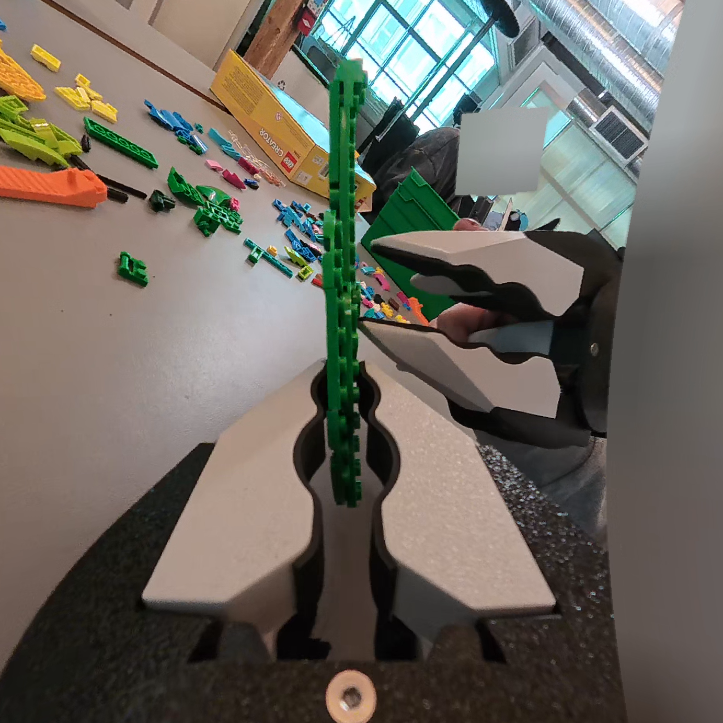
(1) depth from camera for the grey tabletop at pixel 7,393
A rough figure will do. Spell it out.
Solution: One hundred thirty-one millimetres
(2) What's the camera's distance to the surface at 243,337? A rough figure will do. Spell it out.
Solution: Two hundred fifty-six millimetres
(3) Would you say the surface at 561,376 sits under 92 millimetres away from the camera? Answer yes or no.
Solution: No
